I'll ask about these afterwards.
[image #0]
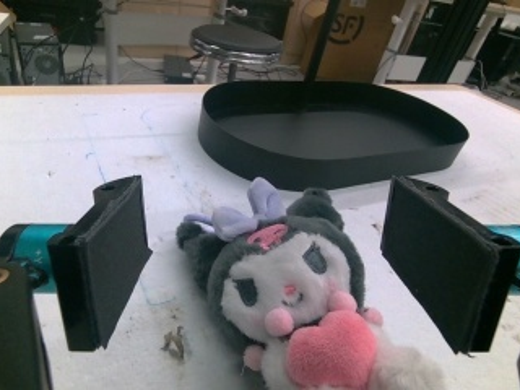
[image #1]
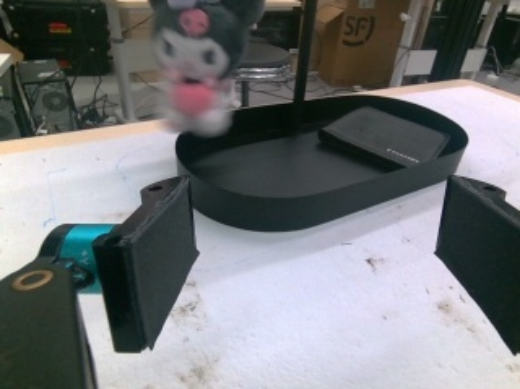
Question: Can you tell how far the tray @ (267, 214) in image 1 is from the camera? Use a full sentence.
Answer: The tray @ (267, 214) in image 1 has a depth from the camera of 0.244 m.

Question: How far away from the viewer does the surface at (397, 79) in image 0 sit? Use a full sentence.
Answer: The camera is separated from the surface at (397, 79) in image 0 by 2.249 m.

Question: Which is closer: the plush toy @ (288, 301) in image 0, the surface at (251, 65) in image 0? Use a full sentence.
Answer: Comparing how far the plush toy @ (288, 301) in image 0 and the surface at (251, 65) in image 0 are from the camera, the nearer is the plush toy @ (288, 301) in image 0.

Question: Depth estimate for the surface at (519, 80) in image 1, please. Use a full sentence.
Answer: The surface at (519, 80) in image 1 is at a depth of 3.092 m.

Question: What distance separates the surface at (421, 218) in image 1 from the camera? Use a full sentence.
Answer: The range from the camera to the surface at (421, 218) in image 1 is 0.273 m.

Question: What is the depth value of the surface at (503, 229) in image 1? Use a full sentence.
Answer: The estimated depth of the surface at (503, 229) in image 1 from the camera is 0.075 m.

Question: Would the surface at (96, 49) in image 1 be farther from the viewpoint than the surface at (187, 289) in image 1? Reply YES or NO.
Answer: YES

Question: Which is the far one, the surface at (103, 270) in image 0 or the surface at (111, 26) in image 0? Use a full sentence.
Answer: Comparing how far the surface at (103, 270) in image 0 and the surface at (111, 26) in image 0 are from the camera, the farther is the surface at (111, 26) in image 0.

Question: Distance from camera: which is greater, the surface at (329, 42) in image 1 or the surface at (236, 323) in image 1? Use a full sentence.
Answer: Of the two, the surface at (329, 42) in image 1 and the surface at (236, 323) in image 1, the farther is the surface at (329, 42) in image 1.

